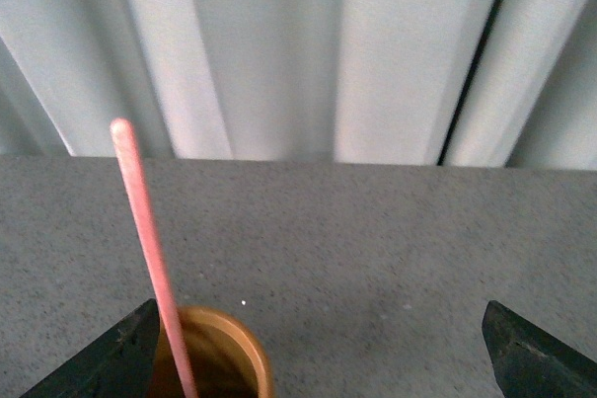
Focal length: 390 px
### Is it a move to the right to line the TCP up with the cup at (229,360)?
no

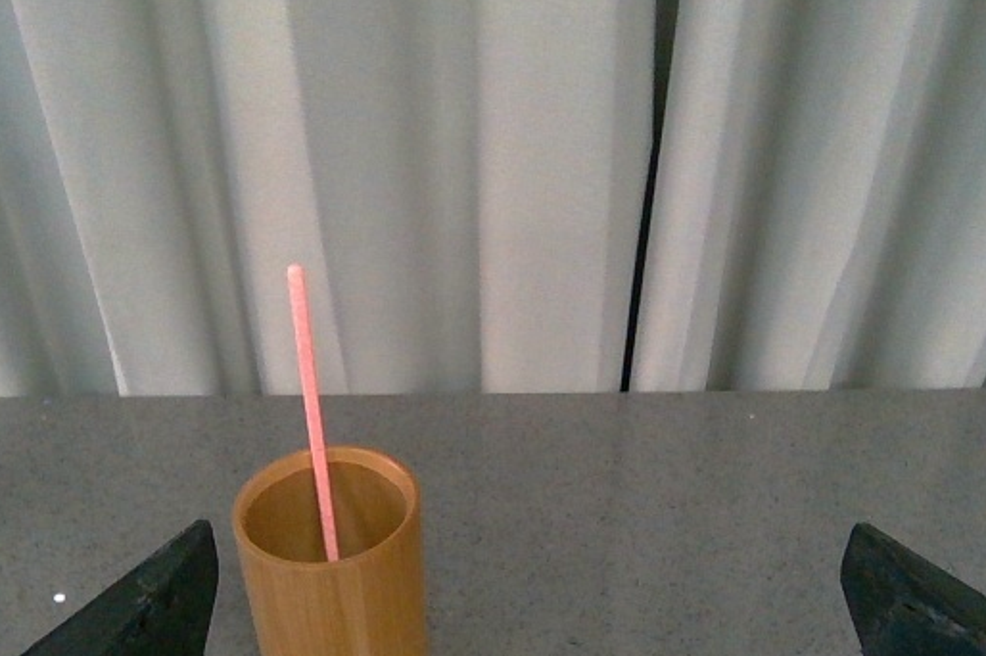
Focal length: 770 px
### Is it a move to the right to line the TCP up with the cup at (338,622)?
no

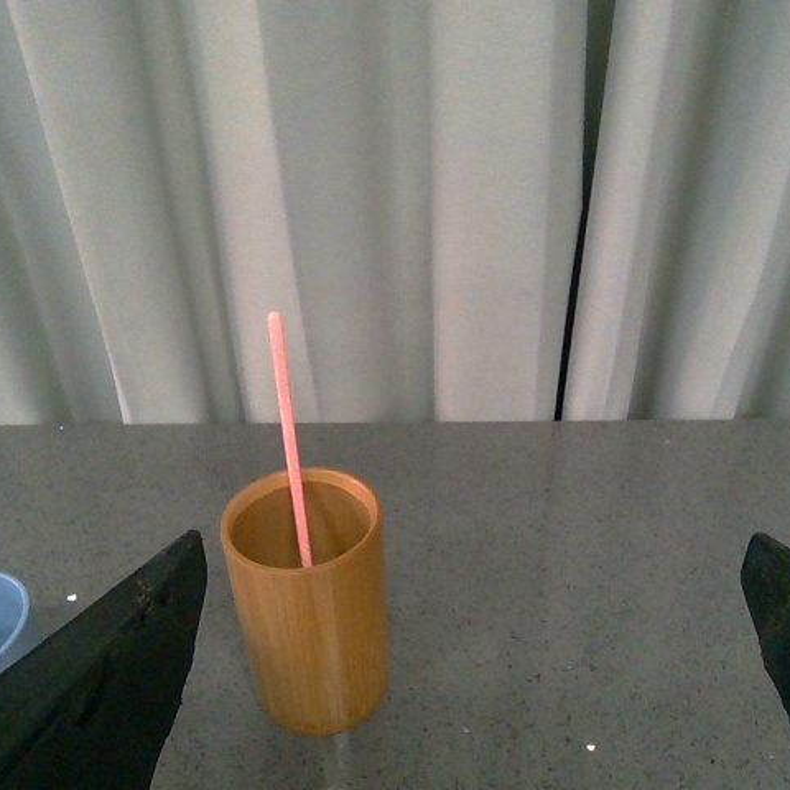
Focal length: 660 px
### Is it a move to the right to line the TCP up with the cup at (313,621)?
no

